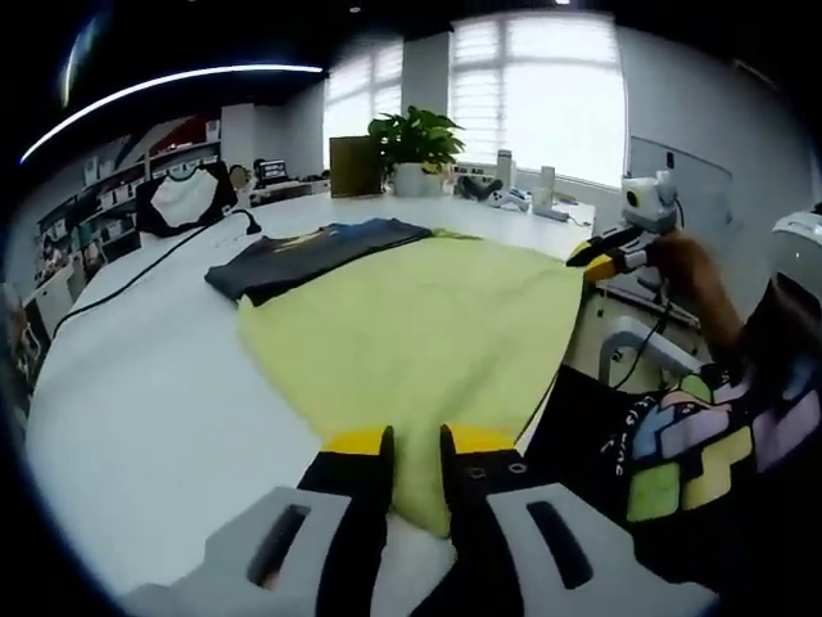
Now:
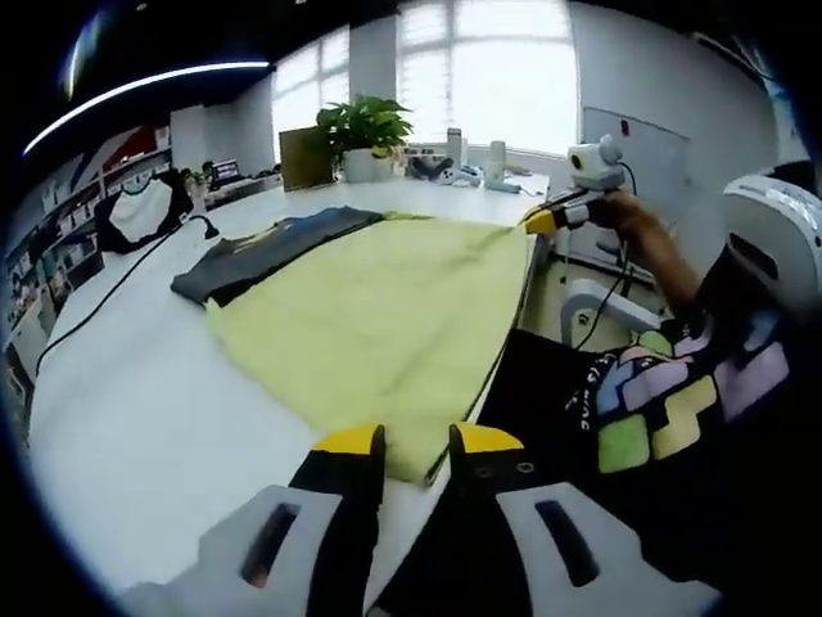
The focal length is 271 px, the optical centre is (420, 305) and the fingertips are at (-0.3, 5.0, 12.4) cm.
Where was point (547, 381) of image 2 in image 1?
[590, 424]
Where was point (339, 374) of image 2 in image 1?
[372, 396]
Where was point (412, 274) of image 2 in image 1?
[460, 296]
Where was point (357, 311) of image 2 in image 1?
[399, 330]
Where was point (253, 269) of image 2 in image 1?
[293, 271]
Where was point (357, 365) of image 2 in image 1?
[392, 388]
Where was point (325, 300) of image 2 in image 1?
[366, 314]
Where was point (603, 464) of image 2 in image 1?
[631, 511]
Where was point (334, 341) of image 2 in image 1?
[371, 359]
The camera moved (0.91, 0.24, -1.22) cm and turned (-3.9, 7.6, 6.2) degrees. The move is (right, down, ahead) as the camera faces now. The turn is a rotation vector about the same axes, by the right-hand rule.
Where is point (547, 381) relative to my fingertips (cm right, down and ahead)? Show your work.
Same point in image 1: (590, 424)
Lens distortion: too large to triangulate
Depth ≈ 22.8 cm
Right of the camera ≈ 12.0 cm
Down from the camera ≈ 7.1 cm
From the fingertips = (right, down, depth) - fingertips = (12.0, 7.1, 22.8) - (-0.3, 5.0, 12.4) = (12.3, 2.1, 10.4) cm
Would the fingertips close on that exact spot? no
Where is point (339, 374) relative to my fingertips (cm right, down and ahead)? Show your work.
Same point in image 1: (372, 396)
Lens distortion: small
Corrected for the turn = (372, 396) rotated by (3.9, -7.6, -6.2) degrees = (345, 385)
Parallax in y = 385 - 374 = 11 px
Pixels from centre = 385 - 305 = 80 px
Depth = (focal length × move down - pixels from centre × move ahead) / parallax = (271 × 0.24 - 80 × (-1.22)) / 11 = (65.04 - (-97.6)) / 11 = 162.64 / 11 = 14.8 cm
Right of the camera ≈ -4.7 cm
Down from the camera ≈ 4.0 cm
From the fingertips = (right, down, depth) - fingertips = (-4.7, 4.0, 14.8) - (-0.3, 5.0, 12.4) = (-4.4, -1.0, 2.4) cm
Would the fingertips close on that exact spot? no
